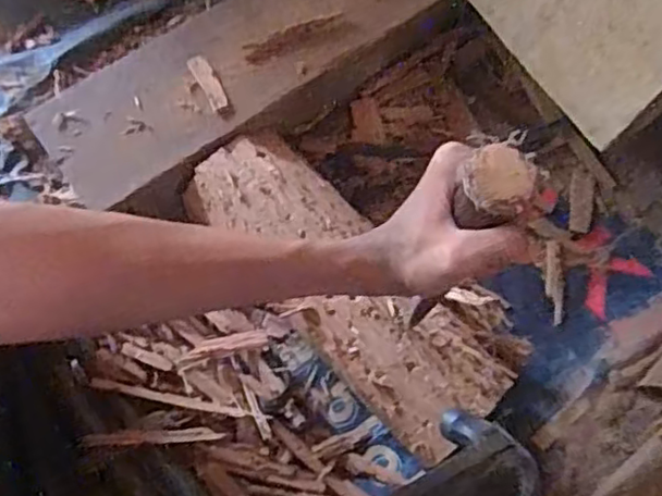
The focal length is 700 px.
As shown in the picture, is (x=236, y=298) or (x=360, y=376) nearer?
(x=236, y=298)

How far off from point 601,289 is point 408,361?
21.7 centimetres

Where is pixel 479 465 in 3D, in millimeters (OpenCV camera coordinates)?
(98, 143, 461)

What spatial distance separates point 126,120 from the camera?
0.59m

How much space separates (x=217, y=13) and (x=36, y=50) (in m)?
0.18

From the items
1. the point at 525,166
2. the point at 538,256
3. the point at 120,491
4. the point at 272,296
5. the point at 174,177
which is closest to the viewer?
the point at 525,166

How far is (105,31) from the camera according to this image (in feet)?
2.26

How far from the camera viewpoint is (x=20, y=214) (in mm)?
331

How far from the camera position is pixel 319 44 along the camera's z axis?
0.63 m

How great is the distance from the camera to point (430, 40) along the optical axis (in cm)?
69.0

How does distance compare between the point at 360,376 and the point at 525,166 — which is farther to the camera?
the point at 360,376

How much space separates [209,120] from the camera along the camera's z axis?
600mm

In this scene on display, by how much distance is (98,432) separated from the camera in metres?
0.53

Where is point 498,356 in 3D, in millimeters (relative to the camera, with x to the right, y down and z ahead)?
(136, 88, 572)

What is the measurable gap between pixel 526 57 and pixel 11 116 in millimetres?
469

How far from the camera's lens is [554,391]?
595 millimetres

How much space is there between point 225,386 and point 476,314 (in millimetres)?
219

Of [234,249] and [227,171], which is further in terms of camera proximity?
[227,171]

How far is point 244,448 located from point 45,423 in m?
0.15

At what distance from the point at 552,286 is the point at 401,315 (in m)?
0.17

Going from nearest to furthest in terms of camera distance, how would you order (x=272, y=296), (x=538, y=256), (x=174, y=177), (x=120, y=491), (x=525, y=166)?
(x=525, y=166), (x=272, y=296), (x=120, y=491), (x=174, y=177), (x=538, y=256)

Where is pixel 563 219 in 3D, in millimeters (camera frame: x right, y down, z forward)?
(220, -27, 665)

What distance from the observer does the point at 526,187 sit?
1.209ft
